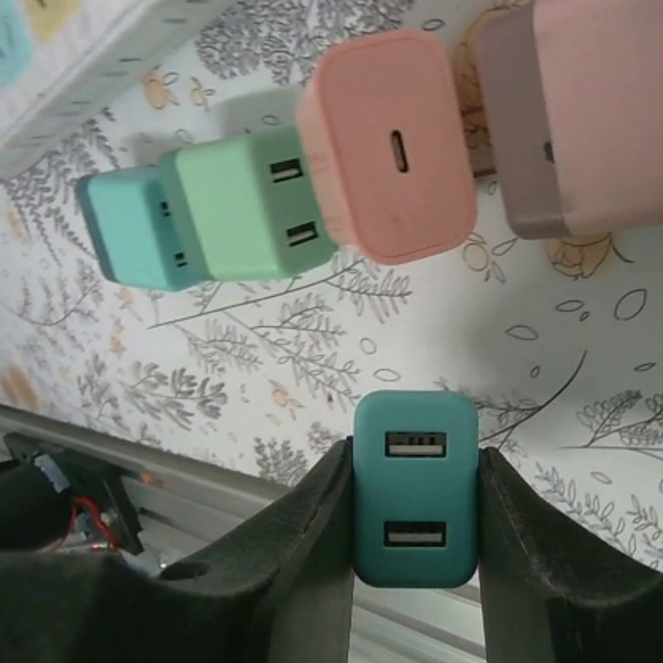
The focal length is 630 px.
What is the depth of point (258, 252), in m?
0.178
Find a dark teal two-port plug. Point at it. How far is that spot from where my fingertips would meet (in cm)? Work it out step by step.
Where the fingertips would meet: pixel (418, 459), depth ≈ 14.9 cm
Dark teal two-port plug: pixel (415, 490), depth ≈ 12.6 cm
Ahead = object depth - fingertip depth = 12.6 - 14.9 = -2.3 cm
Right of the fingertips ≈ 0.0 cm
Down from the fingertips ≈ 0.3 cm
Distance = √(ahead² + right² + down²) = √((-2.3)² + 0.0² + 0.3²) = 2.3 cm
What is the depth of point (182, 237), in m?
0.195
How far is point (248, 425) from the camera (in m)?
0.275
